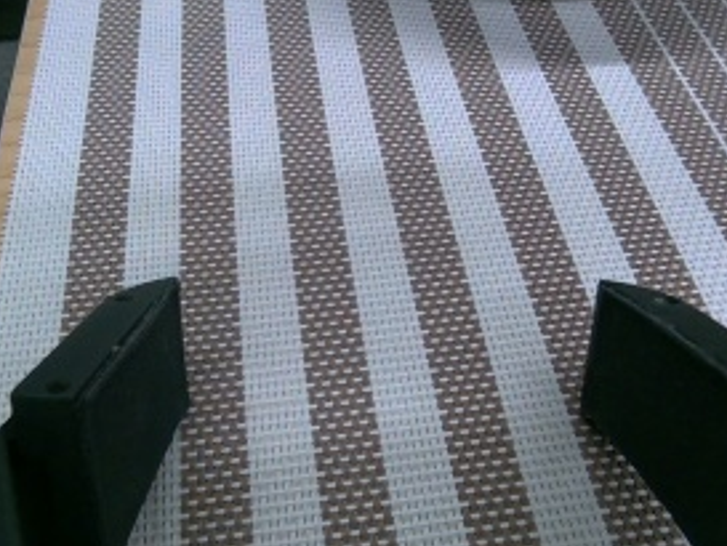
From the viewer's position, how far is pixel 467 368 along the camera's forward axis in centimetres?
10.6

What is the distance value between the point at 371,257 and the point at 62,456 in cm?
7.1

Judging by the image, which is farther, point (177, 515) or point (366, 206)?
point (366, 206)

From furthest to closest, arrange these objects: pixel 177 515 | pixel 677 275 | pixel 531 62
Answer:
pixel 531 62 → pixel 677 275 → pixel 177 515

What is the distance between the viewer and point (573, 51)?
0.501 feet

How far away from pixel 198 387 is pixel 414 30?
10.9cm

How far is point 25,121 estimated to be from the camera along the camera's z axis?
13.3 cm

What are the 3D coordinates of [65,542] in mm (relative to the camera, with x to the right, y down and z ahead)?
(-33, 30, 61)

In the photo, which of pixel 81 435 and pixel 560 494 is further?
pixel 560 494

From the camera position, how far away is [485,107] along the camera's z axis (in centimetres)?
14.1

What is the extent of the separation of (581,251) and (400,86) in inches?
2.34

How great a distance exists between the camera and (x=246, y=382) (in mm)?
103

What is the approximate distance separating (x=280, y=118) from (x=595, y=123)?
0.074 m

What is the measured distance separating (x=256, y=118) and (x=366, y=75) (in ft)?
0.099

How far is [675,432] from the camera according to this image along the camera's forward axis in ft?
0.239

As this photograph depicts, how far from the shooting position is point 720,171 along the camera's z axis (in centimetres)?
13.4

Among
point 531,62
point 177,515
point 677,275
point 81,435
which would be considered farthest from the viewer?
point 531,62

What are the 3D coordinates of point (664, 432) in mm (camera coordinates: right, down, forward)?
(38, 20, 75)

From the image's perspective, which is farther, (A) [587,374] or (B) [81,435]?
(A) [587,374]

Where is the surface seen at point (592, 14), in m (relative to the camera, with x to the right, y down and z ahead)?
(0.062, -0.070, 0.161)

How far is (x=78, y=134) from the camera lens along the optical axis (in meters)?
0.131

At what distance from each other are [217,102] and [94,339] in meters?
0.084

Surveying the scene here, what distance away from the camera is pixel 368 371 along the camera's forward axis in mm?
105
